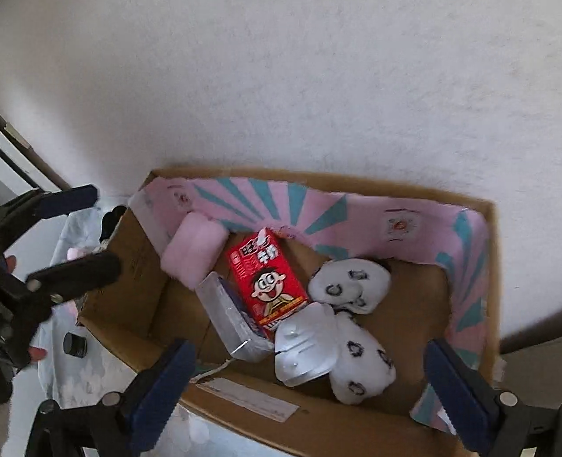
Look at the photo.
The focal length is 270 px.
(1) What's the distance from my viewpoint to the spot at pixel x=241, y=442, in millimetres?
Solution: ~180 millimetres
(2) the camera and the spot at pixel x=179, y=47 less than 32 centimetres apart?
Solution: yes
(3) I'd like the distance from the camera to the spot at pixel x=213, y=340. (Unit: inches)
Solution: ~9.4 inches
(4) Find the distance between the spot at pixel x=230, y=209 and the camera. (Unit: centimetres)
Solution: ~25.3 centimetres
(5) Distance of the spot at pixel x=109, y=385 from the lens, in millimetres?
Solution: ~255 millimetres
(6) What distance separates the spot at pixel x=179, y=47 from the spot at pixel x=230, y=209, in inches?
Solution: ~6.1 inches
